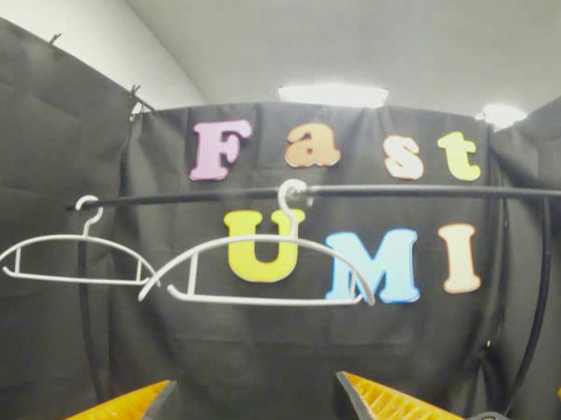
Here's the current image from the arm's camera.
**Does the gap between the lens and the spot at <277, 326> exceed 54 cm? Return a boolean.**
true

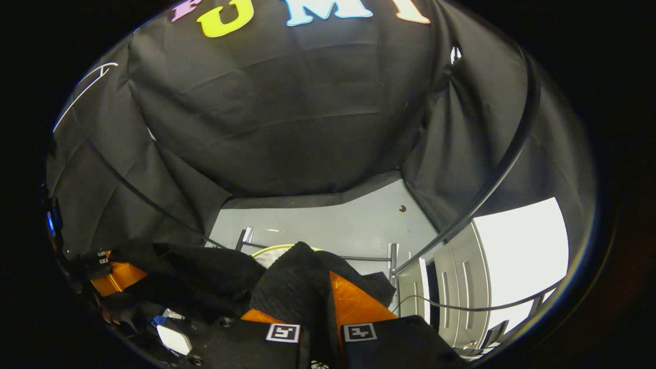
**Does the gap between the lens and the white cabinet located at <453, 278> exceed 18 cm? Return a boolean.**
true

